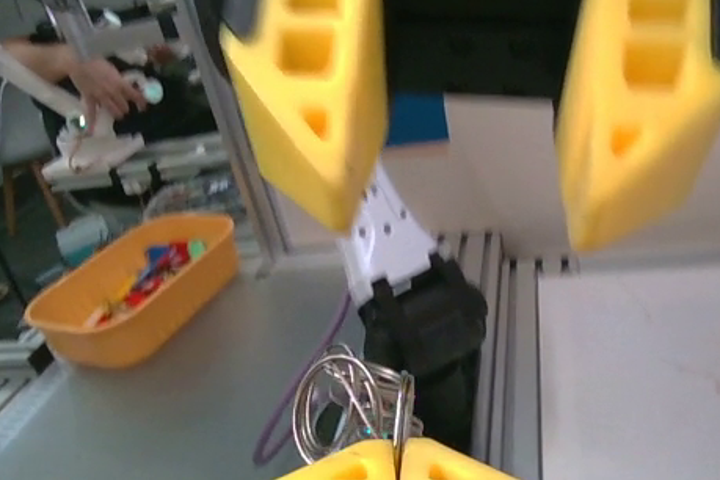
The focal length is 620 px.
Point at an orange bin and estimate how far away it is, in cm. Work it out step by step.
Position in the image: (61, 309)
Endpoints: (57, 352), (233, 226)
Size in pixels = sqrt((233 - 57)^2 + (352 - 226)^2) = 216 px
Real size ≈ 24.7 cm
Distance = focal length * real size / size in pixels = 620 * 24.7 / 216 = 70.9 cm
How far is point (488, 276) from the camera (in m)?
0.688
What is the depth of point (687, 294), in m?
0.598
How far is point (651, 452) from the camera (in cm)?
45.1
